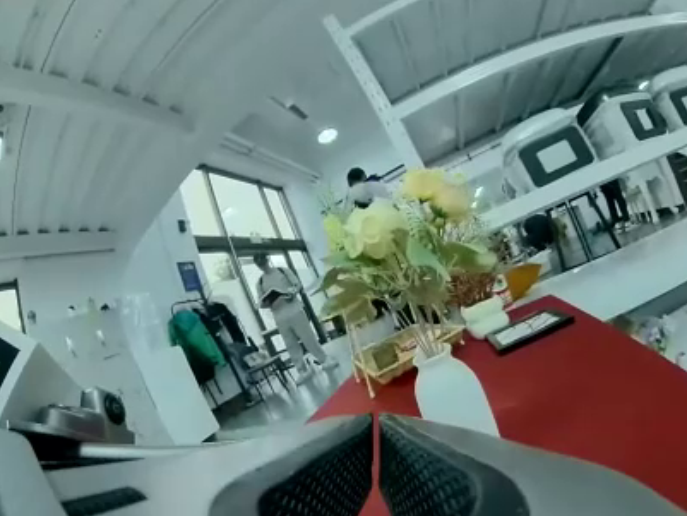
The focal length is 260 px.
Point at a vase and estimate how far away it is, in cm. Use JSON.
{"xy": [453, 393], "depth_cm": 20.2}
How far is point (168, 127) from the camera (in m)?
1.393
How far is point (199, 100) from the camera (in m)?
1.439
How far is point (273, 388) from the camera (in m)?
3.259
